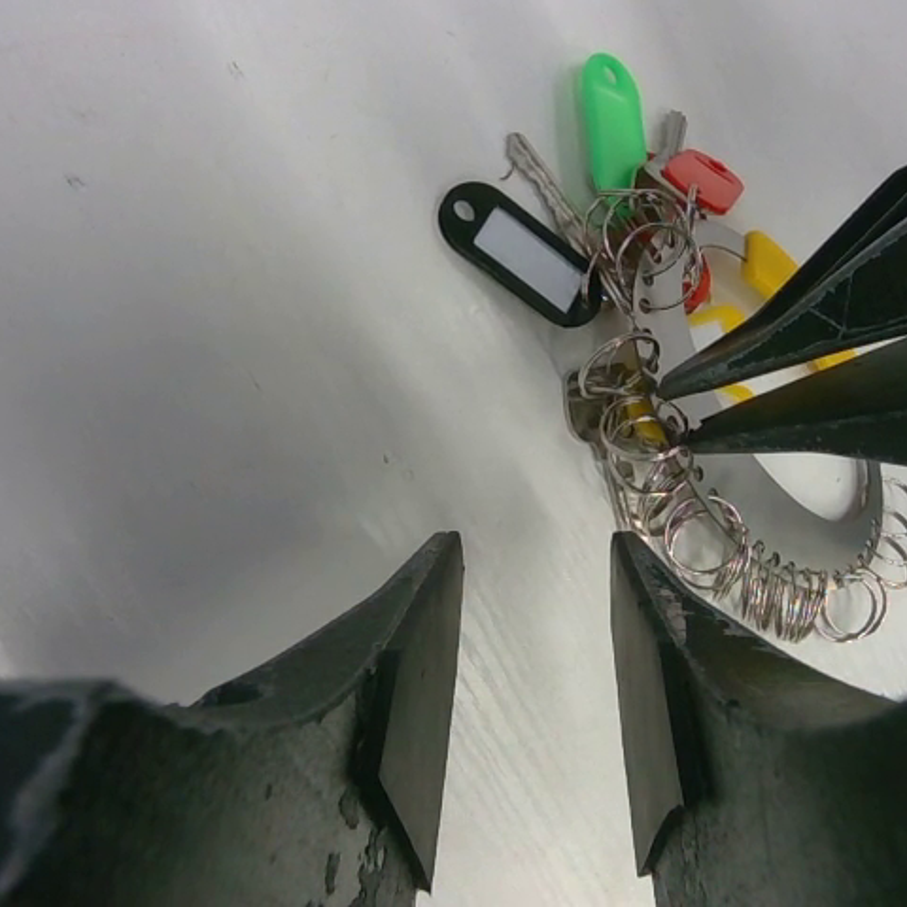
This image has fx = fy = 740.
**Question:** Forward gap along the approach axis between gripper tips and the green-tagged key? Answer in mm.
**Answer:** 124 mm.

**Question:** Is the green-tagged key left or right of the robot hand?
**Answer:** Right.

